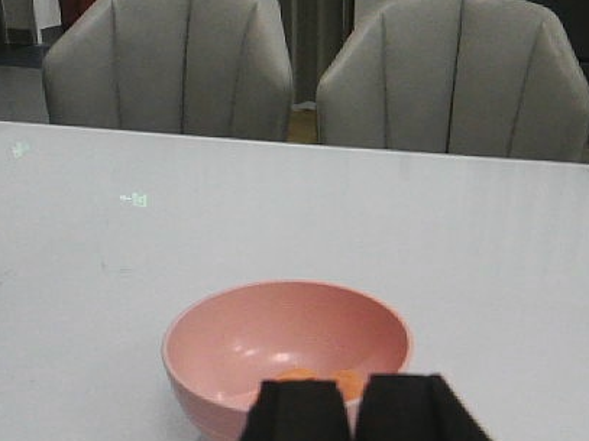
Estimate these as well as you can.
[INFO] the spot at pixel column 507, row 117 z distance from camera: 127 cm
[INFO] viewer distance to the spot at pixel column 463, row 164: 87 cm
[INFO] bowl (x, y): column 285, row 356
